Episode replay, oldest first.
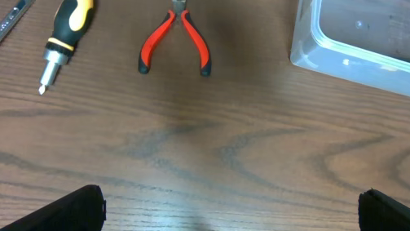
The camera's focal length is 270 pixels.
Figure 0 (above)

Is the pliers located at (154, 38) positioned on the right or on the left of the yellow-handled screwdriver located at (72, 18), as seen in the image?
right
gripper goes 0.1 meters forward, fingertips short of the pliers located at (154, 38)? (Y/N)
Y
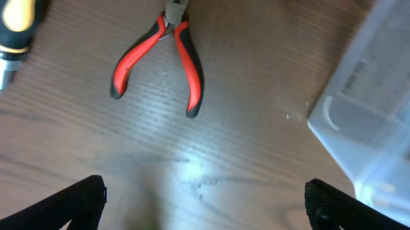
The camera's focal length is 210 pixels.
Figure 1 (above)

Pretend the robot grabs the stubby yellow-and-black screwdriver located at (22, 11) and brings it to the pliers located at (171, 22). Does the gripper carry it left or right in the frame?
right
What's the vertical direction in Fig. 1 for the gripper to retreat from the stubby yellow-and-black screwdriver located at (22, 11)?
down
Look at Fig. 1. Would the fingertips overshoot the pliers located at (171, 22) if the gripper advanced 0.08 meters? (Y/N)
N
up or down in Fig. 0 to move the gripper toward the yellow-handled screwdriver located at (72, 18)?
up
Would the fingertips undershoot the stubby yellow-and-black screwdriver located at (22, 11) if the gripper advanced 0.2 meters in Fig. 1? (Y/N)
N
